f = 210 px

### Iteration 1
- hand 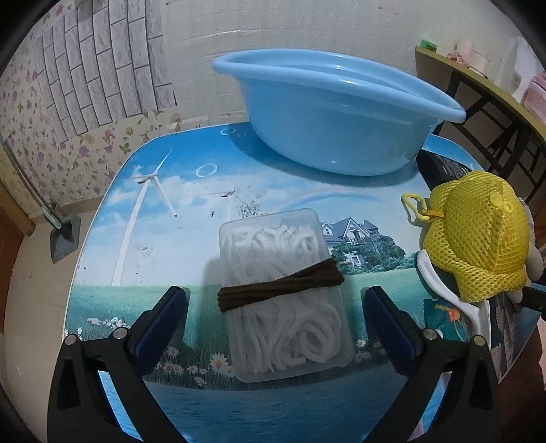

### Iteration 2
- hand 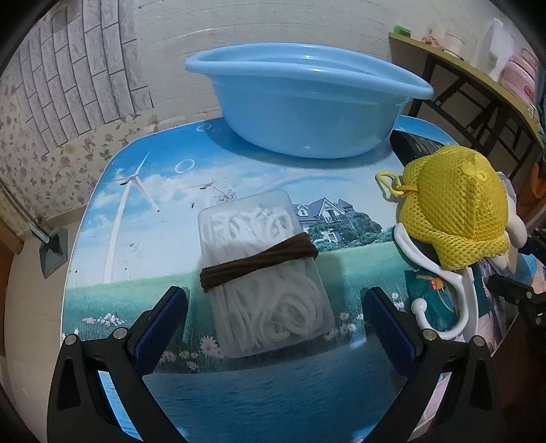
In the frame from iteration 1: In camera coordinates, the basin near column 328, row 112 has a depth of 0.114 m.
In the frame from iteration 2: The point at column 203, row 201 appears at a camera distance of 0.158 m.
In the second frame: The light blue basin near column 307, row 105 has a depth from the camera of 0.122 m.
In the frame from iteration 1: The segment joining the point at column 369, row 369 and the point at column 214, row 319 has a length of 0.091 m.
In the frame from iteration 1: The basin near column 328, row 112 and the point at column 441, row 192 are 0.113 m apart.
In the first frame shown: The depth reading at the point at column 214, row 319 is 0.106 m.
